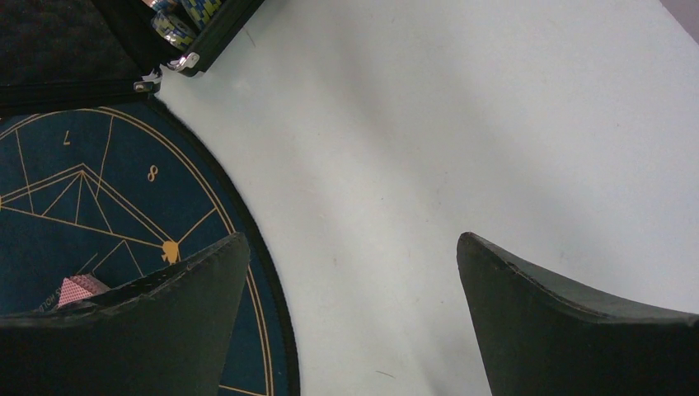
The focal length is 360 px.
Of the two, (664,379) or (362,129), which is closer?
(664,379)

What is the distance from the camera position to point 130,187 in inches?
14.18

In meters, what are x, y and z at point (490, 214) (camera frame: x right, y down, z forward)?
(0.096, 0.011, 0.247)

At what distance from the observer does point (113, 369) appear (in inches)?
2.66

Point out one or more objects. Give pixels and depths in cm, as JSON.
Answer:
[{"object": "worktop", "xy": [494, 124], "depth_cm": 24.7}]

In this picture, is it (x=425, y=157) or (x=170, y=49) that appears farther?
(x=170, y=49)

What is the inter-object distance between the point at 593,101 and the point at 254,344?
31.4 cm

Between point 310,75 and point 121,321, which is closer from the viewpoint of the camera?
point 121,321

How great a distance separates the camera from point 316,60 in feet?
0.97

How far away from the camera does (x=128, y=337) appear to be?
0.07 meters

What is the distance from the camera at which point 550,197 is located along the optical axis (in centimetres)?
23.4

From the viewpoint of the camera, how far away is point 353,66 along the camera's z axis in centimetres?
28.4

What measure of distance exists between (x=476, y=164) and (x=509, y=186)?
2.6 centimetres

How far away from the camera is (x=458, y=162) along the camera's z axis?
0.835ft

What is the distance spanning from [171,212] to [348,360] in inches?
8.44

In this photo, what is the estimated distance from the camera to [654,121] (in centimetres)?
21.6

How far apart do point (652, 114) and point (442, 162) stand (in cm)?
13.0

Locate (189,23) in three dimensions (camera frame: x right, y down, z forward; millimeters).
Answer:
(-146, -156, 314)
